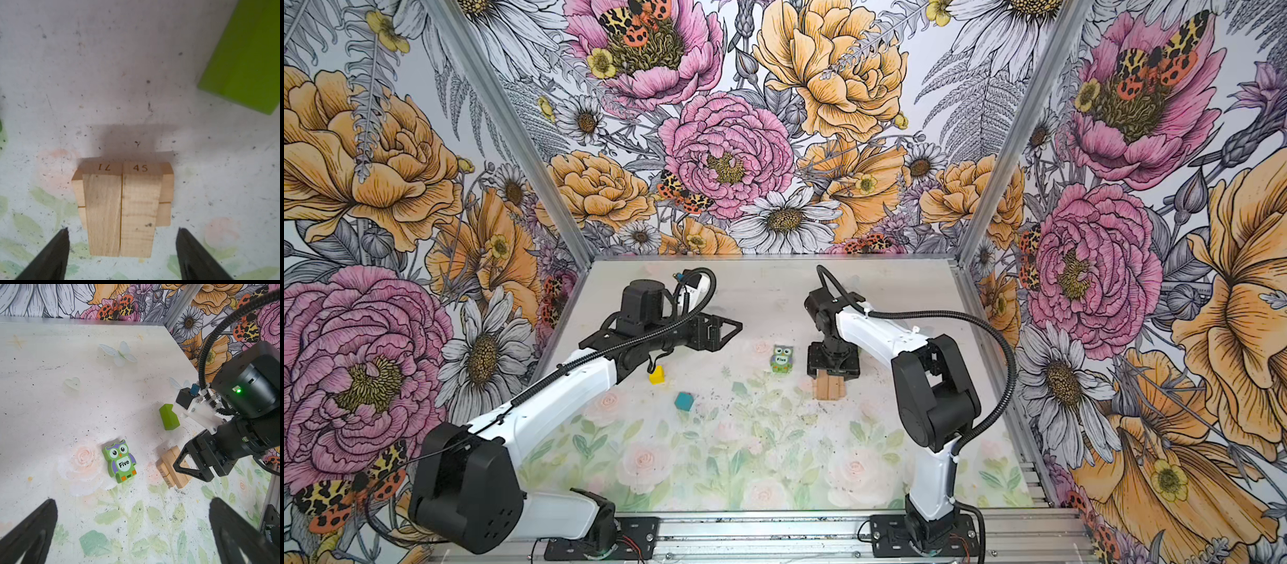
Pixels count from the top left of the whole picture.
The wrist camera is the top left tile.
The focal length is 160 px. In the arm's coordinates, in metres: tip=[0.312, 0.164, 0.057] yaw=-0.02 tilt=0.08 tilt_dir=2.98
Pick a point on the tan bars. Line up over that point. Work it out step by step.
Tan bars: pixel (121, 208)
Going straight down, the gripper lands at: (123, 216)
Offset right in the image ≈ -0.001 m
Offset up in the image ≈ 0.007 m
Image right, in the arm's axes = (cos(yaw), sin(yaw)) = (cos(-0.02), sin(-0.02)) = (1.000, -0.020)
Image up, in the arm's axes = (-sin(yaw), cos(yaw)) = (0.020, 1.000)
Move = offset right × image right + offset up × image up = -0.001 × (1.000, -0.020) + 0.007 × (0.020, 1.000) = (-0.001, 0.007) m
Goal = tip + move = (0.312, 0.164) + (-0.001, 0.007) = (0.311, 0.171) m
Length of the move = √((-0.001)² + 0.007²) = 0.007 m
Lined up before the move (within 0.02 m)? 0.007 < 0.02, so yes
